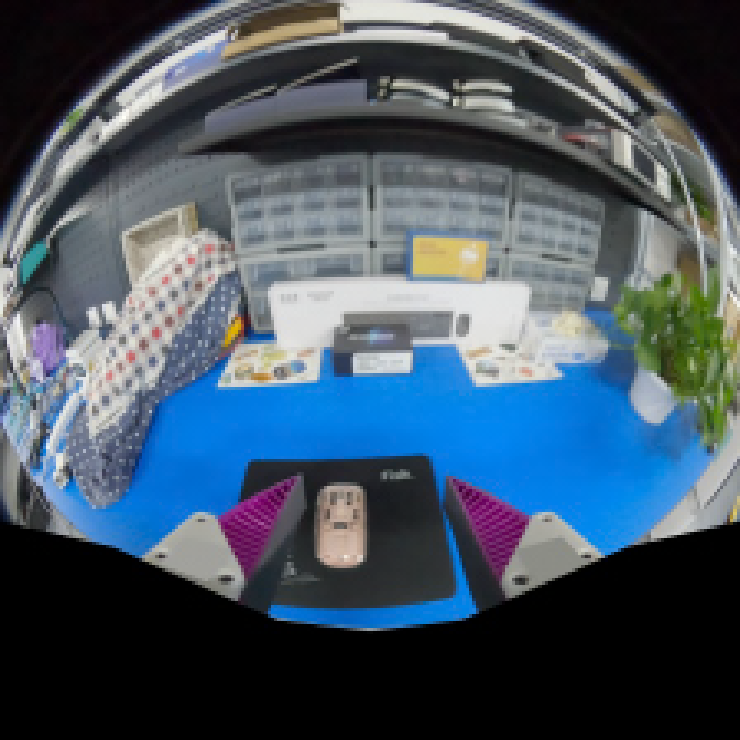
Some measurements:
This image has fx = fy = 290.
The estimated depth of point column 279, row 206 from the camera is 0.486 m.
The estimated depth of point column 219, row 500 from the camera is 0.329 m.
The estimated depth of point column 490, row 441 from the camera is 0.404 m.
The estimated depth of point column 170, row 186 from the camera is 0.533 m.
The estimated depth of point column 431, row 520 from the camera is 0.309 m.
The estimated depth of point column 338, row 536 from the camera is 0.281 m.
